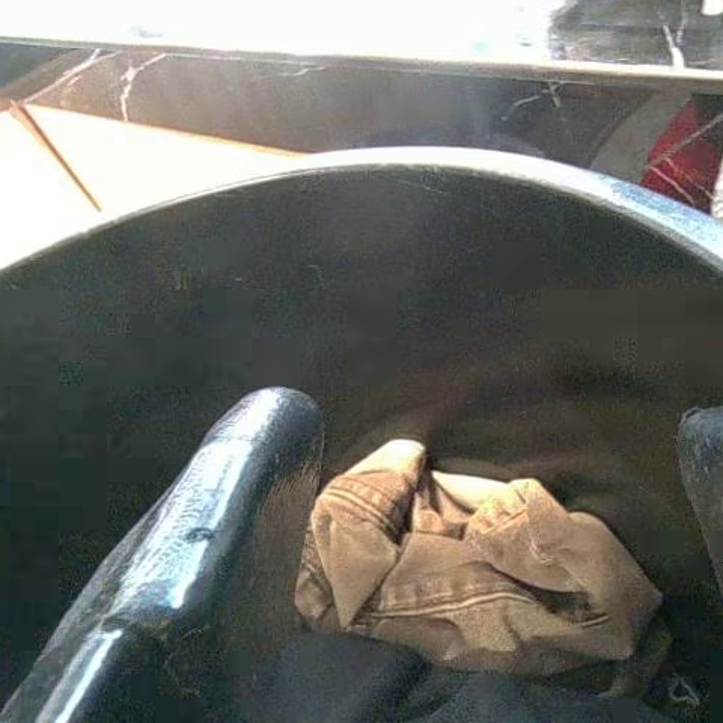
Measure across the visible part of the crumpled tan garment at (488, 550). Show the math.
True span: about 7.6 cm
Edge pixels: (452, 670), (510, 481)
Span in pixels = sqrt((510 - 452)^2 + (670 - 481)^2) = 198 px
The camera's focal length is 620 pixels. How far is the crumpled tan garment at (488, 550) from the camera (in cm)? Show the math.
Distance from the camera = focal length * true span / span in pixels = 620 * 7.6 / 198 = 23.8 cm
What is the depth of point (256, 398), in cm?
9.3
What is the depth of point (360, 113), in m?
0.49
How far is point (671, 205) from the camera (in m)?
0.13
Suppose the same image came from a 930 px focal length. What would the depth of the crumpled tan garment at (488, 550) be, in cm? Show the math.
Distance from the camera = focal length * true span / span in pixels = 930 * 7.6 / 198 = 35.7 cm
